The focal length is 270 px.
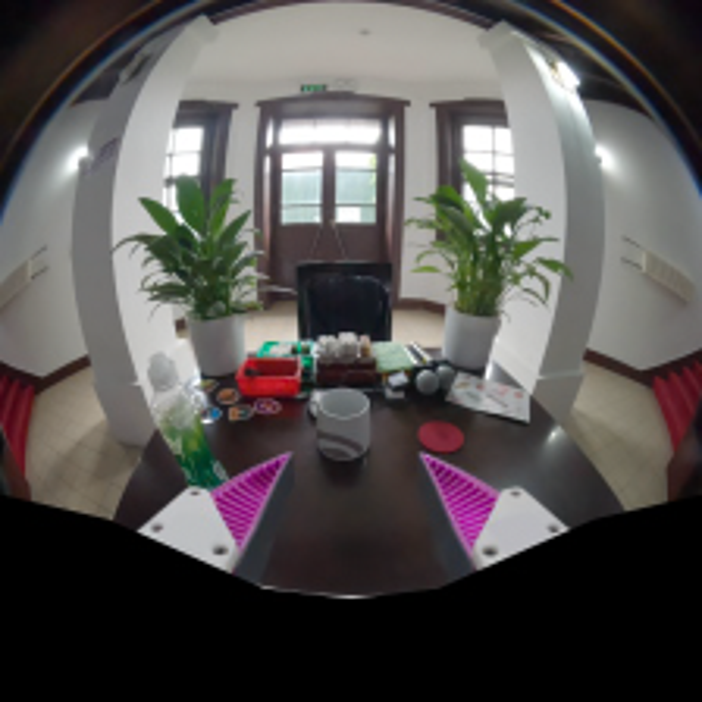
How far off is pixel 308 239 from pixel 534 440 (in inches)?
145.54

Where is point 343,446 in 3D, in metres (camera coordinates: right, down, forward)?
(-0.015, 0.156, 0.421)

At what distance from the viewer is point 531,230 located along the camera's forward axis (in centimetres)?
109.9

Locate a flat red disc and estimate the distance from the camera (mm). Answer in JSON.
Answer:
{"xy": [446, 440], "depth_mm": 468}

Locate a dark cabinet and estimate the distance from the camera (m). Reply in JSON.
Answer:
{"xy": [346, 302], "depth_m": 1.100}

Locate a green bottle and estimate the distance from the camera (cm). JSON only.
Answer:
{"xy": [195, 443], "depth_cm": 29.1}

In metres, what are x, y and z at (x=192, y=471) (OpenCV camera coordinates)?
(-0.215, 0.165, 0.294)

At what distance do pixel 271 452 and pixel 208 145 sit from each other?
4.005 meters

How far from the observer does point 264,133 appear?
99.01 inches

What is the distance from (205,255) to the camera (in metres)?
0.546

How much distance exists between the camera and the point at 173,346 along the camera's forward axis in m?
1.456

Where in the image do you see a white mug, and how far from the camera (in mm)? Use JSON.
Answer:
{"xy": [340, 421], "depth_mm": 400}

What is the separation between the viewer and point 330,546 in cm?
28.5

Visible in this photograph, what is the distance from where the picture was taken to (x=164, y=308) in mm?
1321

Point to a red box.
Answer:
[274,377]

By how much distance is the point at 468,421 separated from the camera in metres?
0.519

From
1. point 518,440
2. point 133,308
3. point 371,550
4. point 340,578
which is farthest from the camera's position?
point 133,308

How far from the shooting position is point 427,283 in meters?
3.561

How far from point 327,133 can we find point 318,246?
1.692m

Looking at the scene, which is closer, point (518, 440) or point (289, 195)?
point (518, 440)

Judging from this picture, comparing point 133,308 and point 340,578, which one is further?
point 133,308

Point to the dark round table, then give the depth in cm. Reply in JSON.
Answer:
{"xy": [352, 518], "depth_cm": 32.8}

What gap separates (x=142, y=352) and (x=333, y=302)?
3.398 feet
